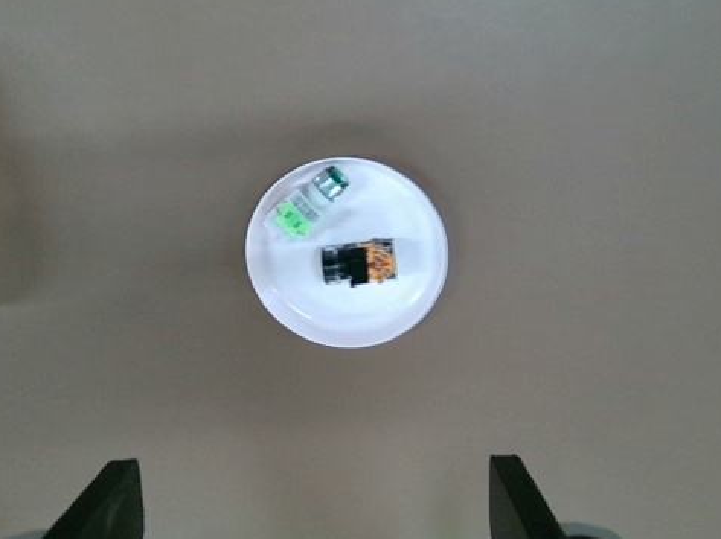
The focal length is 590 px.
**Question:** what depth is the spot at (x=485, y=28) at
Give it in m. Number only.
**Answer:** 0.48

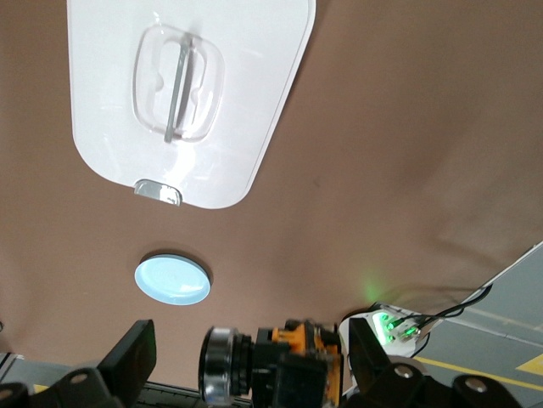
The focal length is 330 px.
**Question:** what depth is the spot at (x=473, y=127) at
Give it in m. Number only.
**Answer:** 0.55

